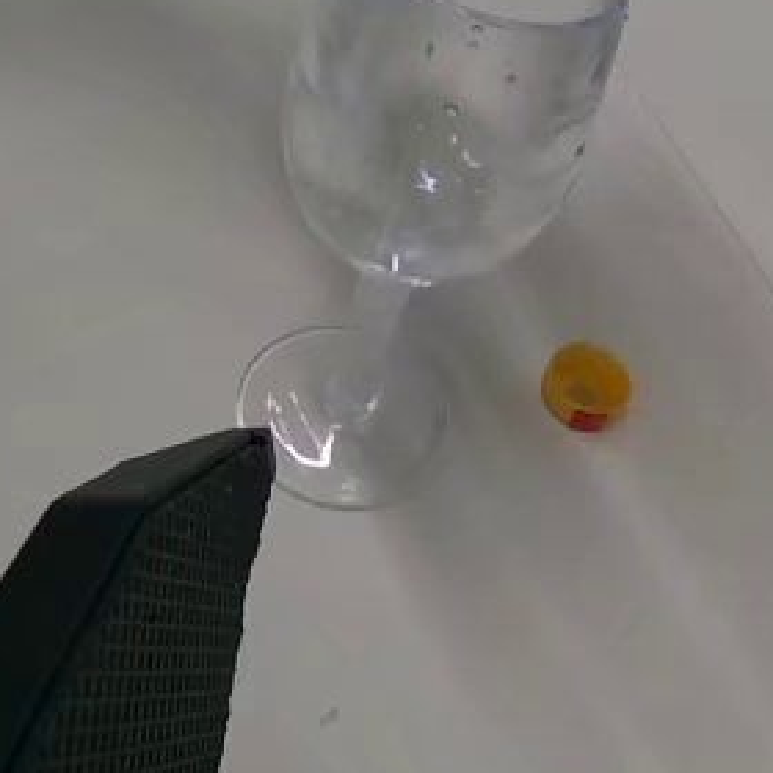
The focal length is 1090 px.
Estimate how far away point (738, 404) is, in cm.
40.2
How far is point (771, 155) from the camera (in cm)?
50.3
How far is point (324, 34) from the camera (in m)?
0.234
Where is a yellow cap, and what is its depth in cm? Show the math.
Location: (586, 385)
Endpoints: (546, 368), (625, 408)
Apparent span = √((625 - 546)² + (408 - 368)²) = 89 px
True span ≈ 3.0 cm
Depth = focal length · true span / apparent span = 1090 · 3.0 / 89 = 36.7 cm
